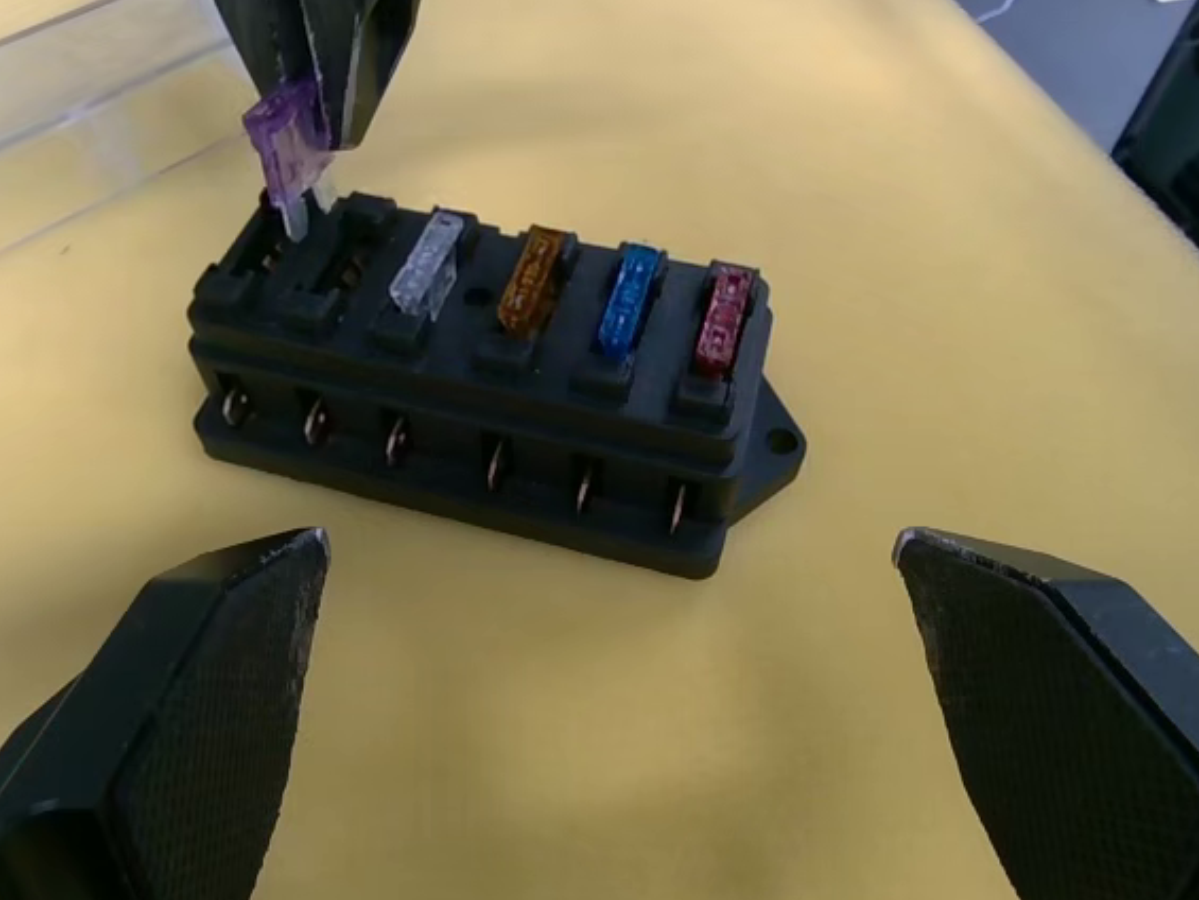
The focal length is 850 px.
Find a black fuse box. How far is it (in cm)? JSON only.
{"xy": [537, 438], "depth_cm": 13.5}
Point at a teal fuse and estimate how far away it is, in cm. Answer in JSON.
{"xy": [627, 310], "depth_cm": 13.4}
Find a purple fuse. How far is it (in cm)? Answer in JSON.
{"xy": [287, 126], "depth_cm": 12.5}
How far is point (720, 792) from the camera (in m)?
0.12
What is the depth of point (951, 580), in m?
0.09
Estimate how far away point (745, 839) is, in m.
0.12
